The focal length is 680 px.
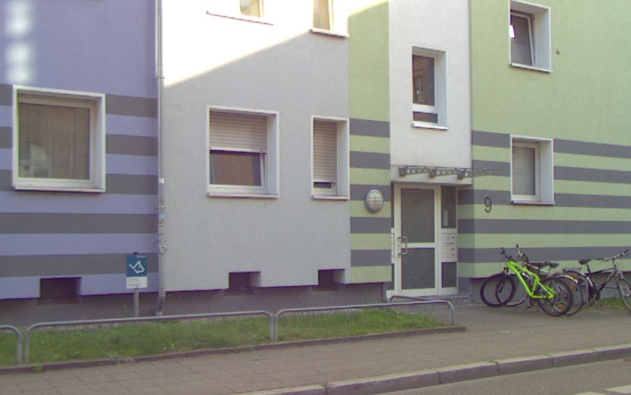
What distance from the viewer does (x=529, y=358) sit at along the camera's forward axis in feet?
28.4

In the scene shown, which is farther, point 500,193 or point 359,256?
point 500,193

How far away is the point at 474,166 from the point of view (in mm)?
13550

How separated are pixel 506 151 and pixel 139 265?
27.3 feet

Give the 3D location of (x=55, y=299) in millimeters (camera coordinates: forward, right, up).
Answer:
(9479, -3709, -1399)

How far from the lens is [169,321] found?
9298mm

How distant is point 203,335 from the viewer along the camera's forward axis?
8.37 meters

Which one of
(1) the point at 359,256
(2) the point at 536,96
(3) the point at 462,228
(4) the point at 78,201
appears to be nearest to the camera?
(4) the point at 78,201

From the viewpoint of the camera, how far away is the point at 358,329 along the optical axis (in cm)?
945

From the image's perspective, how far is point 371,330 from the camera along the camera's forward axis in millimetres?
9531

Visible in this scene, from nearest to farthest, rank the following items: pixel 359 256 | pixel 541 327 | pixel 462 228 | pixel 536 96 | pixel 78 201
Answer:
pixel 78 201
pixel 541 327
pixel 359 256
pixel 462 228
pixel 536 96

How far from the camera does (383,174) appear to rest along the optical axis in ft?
41.3

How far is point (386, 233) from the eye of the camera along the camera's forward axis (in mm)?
12782

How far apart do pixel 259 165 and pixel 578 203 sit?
7916 millimetres

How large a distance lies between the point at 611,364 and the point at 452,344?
6.05 feet

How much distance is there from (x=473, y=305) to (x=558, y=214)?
144 inches

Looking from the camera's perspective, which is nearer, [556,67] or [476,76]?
[476,76]

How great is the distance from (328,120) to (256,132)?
1536 mm

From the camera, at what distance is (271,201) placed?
11.3m

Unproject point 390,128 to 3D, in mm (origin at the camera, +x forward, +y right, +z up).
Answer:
(12809, 1350, 1214)

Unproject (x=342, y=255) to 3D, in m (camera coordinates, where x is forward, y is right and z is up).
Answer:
(12.00, 0.45, -0.97)

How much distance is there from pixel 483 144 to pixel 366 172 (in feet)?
9.91

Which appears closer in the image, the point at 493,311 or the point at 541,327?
the point at 541,327
